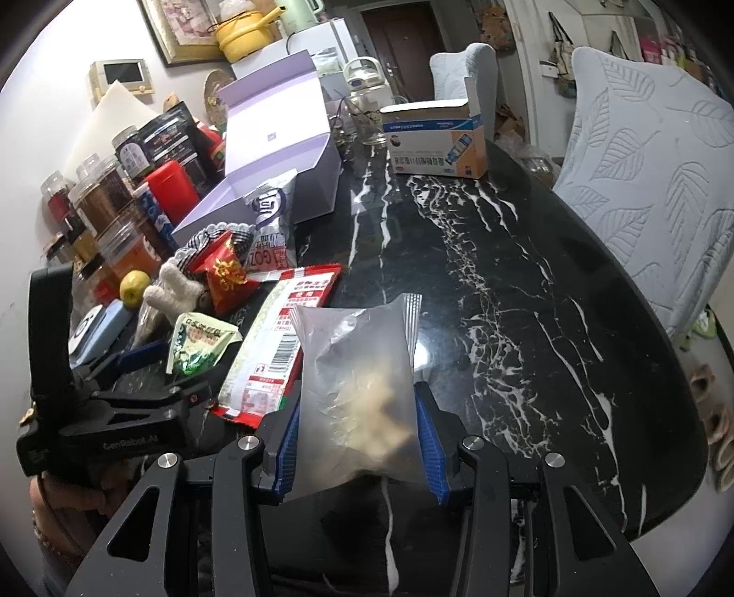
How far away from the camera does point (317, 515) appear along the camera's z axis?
105 millimetres

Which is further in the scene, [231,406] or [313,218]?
[313,218]

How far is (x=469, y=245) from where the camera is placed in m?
0.20

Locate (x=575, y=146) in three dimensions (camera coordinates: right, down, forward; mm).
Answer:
(419, -326, 361)

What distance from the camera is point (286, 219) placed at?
0.811 feet

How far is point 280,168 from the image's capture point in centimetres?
45.8

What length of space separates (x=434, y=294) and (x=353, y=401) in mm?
97

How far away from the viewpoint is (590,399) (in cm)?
10.0

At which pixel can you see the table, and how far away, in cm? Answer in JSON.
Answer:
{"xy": [527, 284], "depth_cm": 15.9}

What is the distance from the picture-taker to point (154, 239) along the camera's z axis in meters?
0.39

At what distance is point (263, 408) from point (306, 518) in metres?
0.07

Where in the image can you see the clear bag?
(356, 390)

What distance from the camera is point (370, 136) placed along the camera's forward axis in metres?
0.47

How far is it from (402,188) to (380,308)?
0.23 metres

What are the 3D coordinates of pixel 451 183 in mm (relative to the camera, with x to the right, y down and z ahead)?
(100, -144, 279)

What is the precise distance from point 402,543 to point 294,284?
18.8 centimetres

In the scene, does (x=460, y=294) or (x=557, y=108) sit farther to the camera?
(x=557, y=108)

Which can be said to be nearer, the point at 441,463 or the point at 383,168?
the point at 441,463

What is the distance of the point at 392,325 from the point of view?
12.7 centimetres
